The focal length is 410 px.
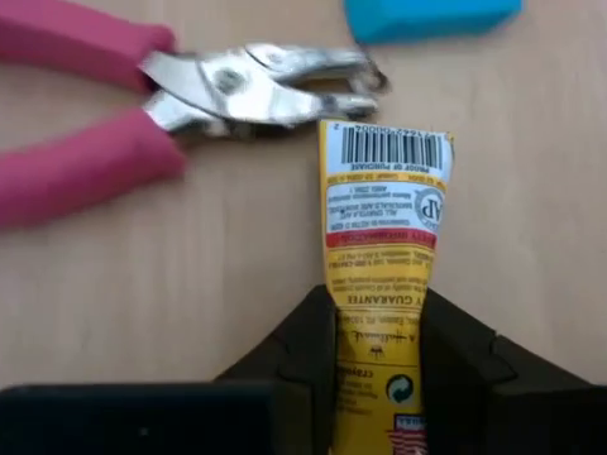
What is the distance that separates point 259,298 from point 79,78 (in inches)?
3.22

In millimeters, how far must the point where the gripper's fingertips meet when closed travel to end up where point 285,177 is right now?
41

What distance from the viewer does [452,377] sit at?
0.069m

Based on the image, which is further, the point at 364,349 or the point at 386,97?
the point at 386,97

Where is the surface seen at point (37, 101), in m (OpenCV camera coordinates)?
(-0.074, -0.035, 0.118)

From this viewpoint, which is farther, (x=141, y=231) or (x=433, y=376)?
(x=141, y=231)

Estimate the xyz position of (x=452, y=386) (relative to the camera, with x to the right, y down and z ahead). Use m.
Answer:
(0.026, 0.027, 0.069)

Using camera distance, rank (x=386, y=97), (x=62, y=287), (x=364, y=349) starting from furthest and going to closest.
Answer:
(x=386, y=97)
(x=62, y=287)
(x=364, y=349)

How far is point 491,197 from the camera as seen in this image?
12.0cm

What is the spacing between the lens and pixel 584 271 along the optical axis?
0.116m

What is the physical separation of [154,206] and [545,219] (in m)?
0.113

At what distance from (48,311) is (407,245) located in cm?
8.9

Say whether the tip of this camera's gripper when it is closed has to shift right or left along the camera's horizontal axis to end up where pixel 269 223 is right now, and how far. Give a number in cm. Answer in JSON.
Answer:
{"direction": "left", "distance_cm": 2.6}

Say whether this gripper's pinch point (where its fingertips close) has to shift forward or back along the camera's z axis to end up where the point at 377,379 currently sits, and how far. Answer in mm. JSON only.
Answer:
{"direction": "back", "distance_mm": 26}

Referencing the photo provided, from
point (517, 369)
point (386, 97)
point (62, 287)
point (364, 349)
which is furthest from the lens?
point (386, 97)

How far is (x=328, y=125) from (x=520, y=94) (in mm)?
76

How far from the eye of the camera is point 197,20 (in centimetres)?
12.9

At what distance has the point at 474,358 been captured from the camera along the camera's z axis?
0.210 ft

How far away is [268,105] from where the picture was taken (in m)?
0.108

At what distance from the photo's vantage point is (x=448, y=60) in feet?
0.431

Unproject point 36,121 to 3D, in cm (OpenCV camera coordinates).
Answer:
(-7.3, -2.9, 11.7)

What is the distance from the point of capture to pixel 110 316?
0.345 feet

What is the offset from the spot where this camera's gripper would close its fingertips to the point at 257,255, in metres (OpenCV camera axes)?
(-0.029, -0.012, 0.002)

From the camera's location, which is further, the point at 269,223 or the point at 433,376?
the point at 269,223

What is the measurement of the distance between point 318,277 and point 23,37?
0.318 feet

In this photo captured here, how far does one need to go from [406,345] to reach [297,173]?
0.057m

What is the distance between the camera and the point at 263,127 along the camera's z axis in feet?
0.360
